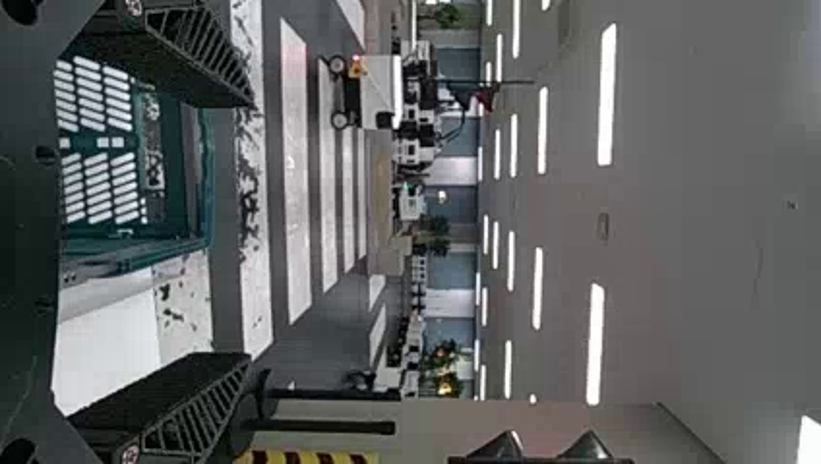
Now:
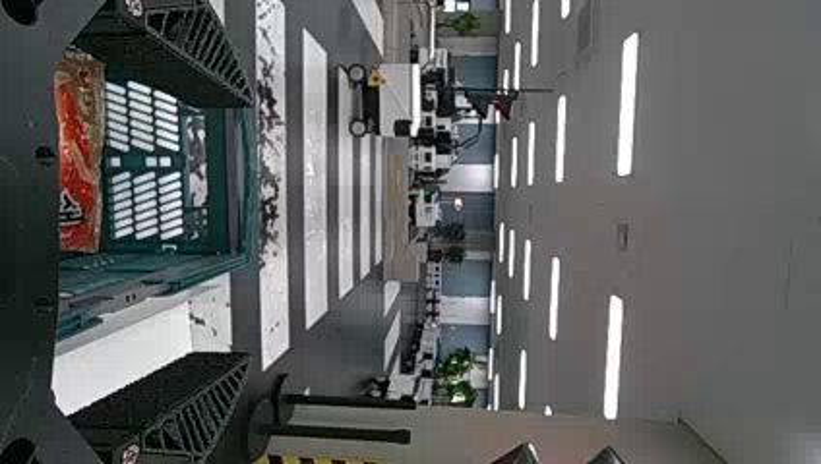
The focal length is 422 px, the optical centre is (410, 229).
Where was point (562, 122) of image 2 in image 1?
[544, 114]
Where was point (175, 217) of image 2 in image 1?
[130, 200]
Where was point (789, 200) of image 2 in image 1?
[760, 187]
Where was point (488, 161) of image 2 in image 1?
[472, 154]
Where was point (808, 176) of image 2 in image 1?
[778, 164]
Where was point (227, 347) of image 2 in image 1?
[208, 342]
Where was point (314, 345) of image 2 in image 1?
[299, 339]
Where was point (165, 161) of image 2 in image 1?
[118, 142]
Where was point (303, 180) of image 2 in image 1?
[283, 173]
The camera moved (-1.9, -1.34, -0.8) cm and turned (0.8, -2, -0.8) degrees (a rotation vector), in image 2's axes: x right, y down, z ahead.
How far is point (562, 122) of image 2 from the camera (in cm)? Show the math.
Match in image 1: (544, 114)
Lens distortion: small
With the camera's turn undone = (544, 114) rotated by (-0.8, 2, 0.8) degrees = (561, 121)
Parallax in x = 561 - 562 = -1 px, too small to triangulate
Estimated depth ≈ 615.5 cm
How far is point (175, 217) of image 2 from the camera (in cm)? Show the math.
Match in image 1: (130, 200)
Lens distortion: small
With the camera's turn undone = (130, 200) rotated by (-0.8, 2, 0.8) degrees = (151, 203)
Parallax in x = 151 - 175 = -24 px
Pixels from centre = 151 - 410 = -259 px
Depth = (focal length * move right - pixels from centre * move ahead) / parallax = (422 * (-1.9) - (-259) * (-0.8)) / (-24) = (-801.8 - 207.2) / (-24) = -1009 / (-24) = 42.0 cm
